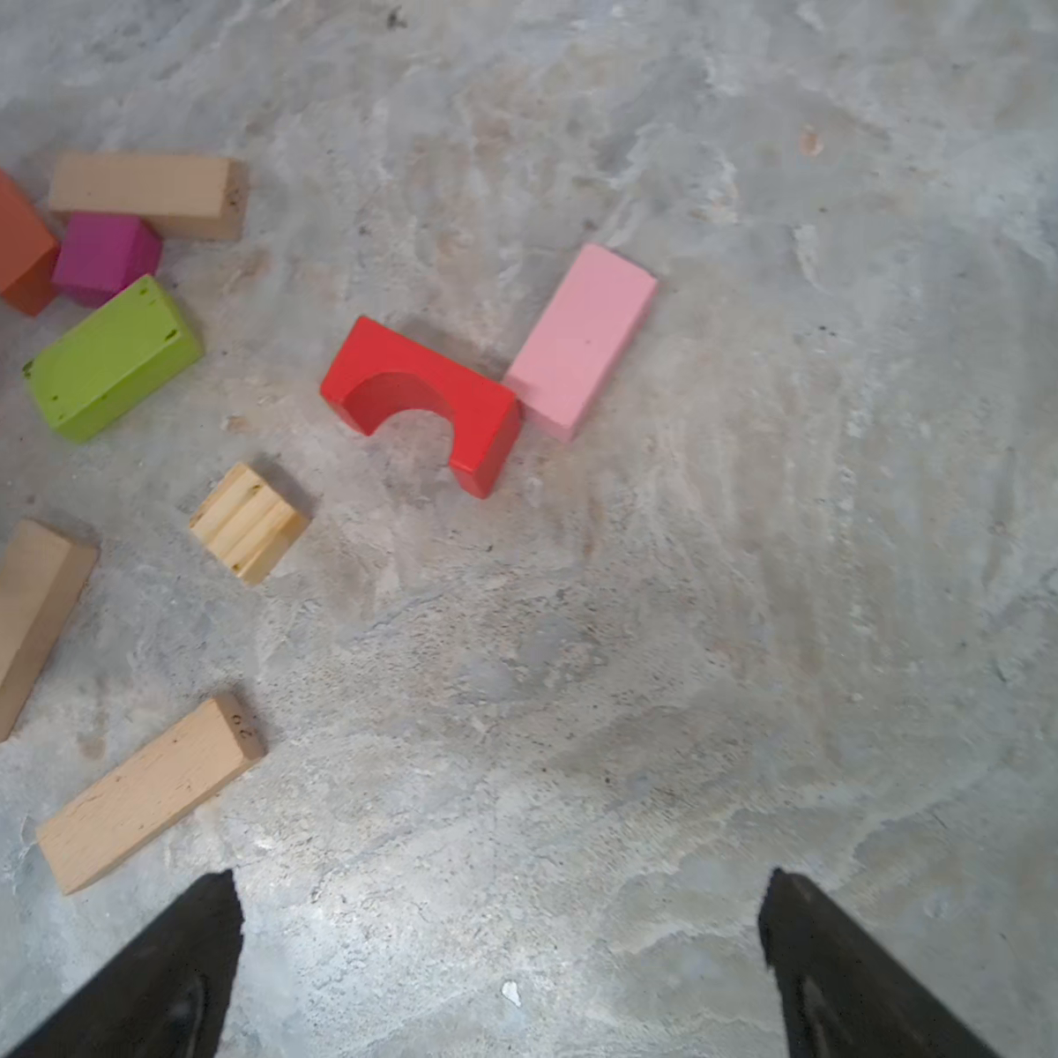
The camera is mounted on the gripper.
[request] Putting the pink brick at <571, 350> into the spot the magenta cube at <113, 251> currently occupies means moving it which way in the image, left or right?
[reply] left
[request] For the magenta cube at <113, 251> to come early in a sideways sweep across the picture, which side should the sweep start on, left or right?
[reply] left
